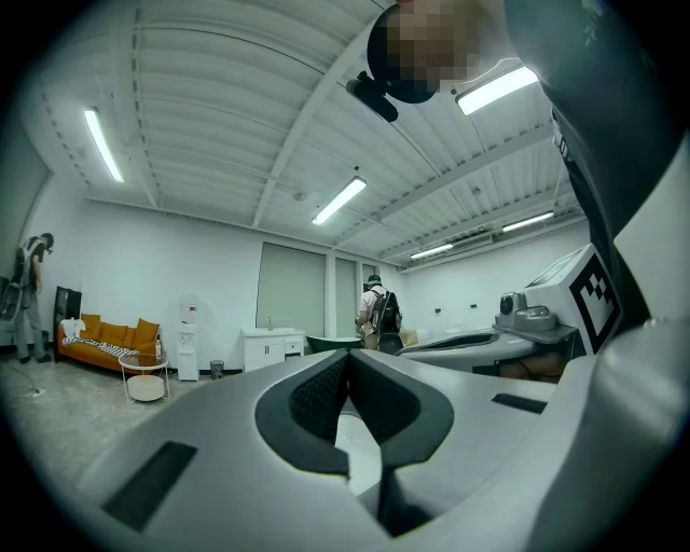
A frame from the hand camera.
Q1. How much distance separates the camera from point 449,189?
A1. about 2.39 m

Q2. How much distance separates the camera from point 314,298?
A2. about 4.02 m

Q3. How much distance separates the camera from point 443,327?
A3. about 4.97 m

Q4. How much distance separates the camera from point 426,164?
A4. about 1.95 m

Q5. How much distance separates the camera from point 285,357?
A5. about 2.64 m

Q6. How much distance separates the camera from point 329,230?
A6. about 3.84 m

